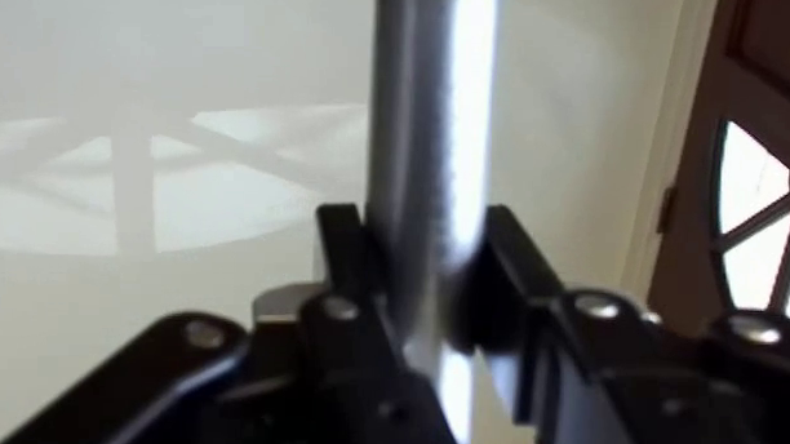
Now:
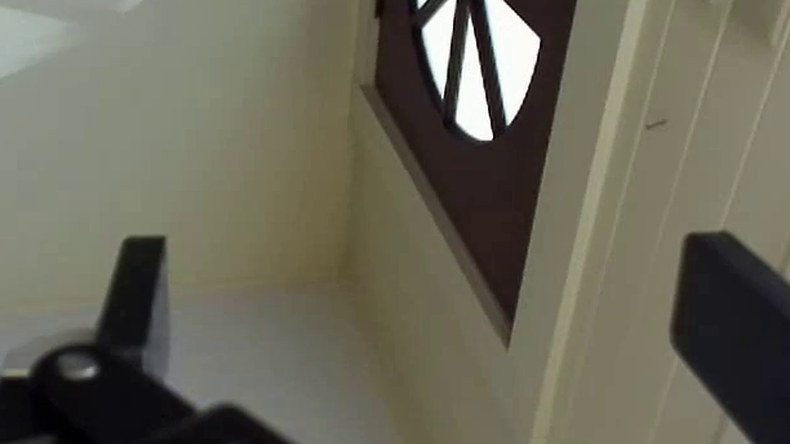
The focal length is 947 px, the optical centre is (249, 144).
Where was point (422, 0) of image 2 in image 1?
[731, 223]
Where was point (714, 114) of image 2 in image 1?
out of view
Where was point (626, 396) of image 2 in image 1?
out of view
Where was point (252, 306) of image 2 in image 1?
out of view
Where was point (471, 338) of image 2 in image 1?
out of view
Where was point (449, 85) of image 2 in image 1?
hidden
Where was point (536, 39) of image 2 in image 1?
out of view
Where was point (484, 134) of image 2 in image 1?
out of view
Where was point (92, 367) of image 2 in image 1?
on the gripper
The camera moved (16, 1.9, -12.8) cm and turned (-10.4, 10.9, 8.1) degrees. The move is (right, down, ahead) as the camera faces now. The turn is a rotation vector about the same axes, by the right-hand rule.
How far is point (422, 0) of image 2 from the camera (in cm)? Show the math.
In image 1: (731, 223)
Lens distortion: small
Corrected for the turn = (731, 223) rotated by (10.4, -10.9, -8.1) degrees = (519, -1)
Parallax in x = 519 − 422 = 97 px
Pixels from centre = 519 − 249 = 270 px
Depth = (focal length × move right − pixels from centre × move ahead) / parallax = (947 × 16 − 270 × (-12.8)) / 97 = (15152 − (-3456)) / 97 = 18608 / 97 = 191.8 cm
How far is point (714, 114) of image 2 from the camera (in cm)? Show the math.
In image 1: out of view, so can't triangulate
Depth by eye ≈ 99.5 cm
